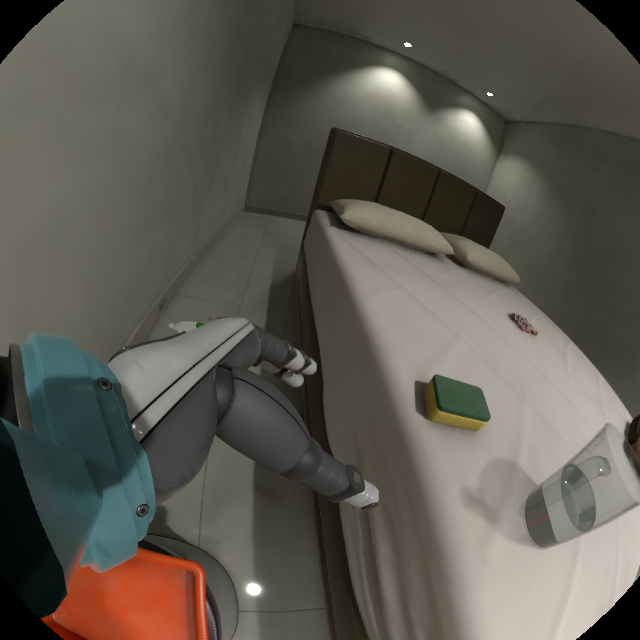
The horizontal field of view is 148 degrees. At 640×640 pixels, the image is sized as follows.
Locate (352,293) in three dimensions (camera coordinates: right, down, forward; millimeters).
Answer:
(75, -61, 563)

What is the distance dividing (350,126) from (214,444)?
3.27m

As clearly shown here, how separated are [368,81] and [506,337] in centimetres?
324.2

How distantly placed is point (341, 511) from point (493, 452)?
27.3 cm

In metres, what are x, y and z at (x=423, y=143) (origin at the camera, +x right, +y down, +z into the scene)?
(1.360, -2.320, 2.467)

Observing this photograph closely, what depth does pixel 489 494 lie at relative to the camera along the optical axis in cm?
19.9

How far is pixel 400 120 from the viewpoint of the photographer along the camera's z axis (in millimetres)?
2281

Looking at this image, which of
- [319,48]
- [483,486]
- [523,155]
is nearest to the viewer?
[483,486]

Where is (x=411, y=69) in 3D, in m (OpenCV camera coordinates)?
(1.164, -3.185, 1.813)

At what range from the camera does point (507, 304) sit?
2.922ft

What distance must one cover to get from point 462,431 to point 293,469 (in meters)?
0.30

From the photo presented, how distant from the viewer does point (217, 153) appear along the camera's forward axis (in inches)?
47.55

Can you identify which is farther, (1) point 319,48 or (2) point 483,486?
(1) point 319,48

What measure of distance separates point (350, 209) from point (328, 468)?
1.06 metres

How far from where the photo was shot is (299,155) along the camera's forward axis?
250.7 cm

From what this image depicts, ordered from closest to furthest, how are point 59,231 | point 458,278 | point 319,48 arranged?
point 59,231
point 458,278
point 319,48

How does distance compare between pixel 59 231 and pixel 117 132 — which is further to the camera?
pixel 117 132

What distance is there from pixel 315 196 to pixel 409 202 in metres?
0.60

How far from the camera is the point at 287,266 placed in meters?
1.69

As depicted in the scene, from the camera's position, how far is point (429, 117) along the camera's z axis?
2.24m

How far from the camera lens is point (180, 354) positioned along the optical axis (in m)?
0.07

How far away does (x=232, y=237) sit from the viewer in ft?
6.39

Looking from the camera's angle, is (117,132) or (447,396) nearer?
(447,396)
